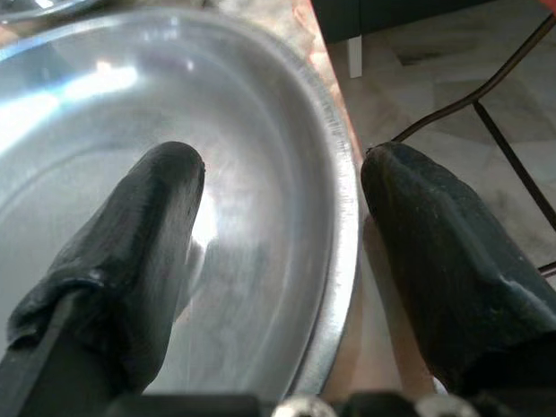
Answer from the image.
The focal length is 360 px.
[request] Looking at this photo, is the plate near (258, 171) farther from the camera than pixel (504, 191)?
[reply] Nope
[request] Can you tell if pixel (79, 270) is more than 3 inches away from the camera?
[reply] Nope
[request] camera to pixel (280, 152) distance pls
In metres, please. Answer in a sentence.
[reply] From the viewpoint of this photo, pixel (280, 152) is 0.119 metres away.
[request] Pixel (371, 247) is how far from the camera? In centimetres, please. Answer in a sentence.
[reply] Pixel (371, 247) lies at roughly 9.9 centimetres from the camera.
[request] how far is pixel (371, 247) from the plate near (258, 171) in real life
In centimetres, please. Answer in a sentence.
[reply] Taking depth into account, the plate near (258, 171) and pixel (371, 247) are 4.7 centimetres apart.
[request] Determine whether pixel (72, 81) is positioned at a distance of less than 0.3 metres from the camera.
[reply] Yep
